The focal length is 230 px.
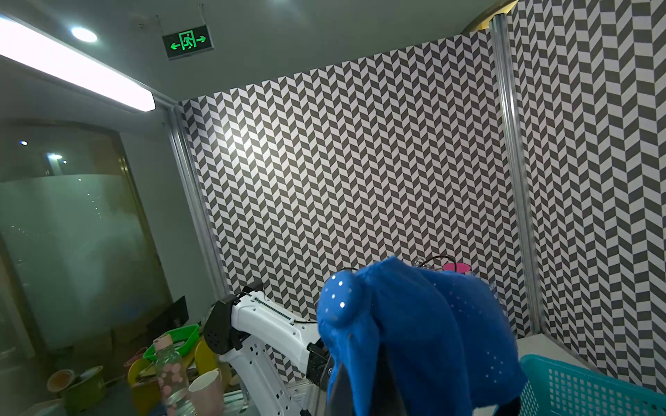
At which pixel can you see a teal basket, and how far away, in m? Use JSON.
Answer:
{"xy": [583, 389], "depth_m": 0.477}

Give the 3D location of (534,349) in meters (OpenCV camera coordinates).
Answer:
(0.561, 0.372, 0.695)

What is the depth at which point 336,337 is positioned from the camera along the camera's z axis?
0.07 metres

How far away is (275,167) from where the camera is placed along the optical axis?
70.3 cm

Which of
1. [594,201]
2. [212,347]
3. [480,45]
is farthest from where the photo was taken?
[480,45]

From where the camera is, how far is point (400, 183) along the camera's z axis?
709 mm

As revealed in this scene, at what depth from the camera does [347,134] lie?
69.3 cm

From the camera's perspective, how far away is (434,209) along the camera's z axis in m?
0.72

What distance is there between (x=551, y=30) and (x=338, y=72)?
0.51 m

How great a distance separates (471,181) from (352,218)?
1.237 feet

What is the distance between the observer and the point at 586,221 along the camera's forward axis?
534 millimetres

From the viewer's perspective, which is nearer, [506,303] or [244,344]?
[244,344]

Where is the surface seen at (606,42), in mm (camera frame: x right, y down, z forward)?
(472, -297, 422)

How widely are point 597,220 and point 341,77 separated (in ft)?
2.31

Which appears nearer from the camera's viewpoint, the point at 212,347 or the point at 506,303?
the point at 212,347

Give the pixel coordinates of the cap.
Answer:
[415,331]

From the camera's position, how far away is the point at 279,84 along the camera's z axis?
68.0 cm

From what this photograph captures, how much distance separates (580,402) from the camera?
1.581ft

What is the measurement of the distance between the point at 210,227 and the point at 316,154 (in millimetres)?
396
